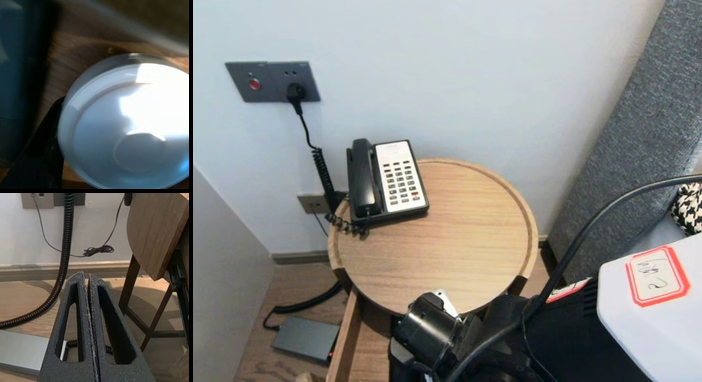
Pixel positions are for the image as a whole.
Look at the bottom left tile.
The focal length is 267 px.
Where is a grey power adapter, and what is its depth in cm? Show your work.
Position in the image: (21, 353)
Edge pixels: (14, 370), (22, 333)
Size in pixels = √((22 - 14)² + (370 - 333)²) = 38 px
Physical size ≈ 10.2 cm
Depth = focal length · physical size / size in pixels = 267 · 10.2 / 38 = 71.7 cm
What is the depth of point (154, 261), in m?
0.394
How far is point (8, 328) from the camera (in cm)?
83.6
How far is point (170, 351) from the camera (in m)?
0.801
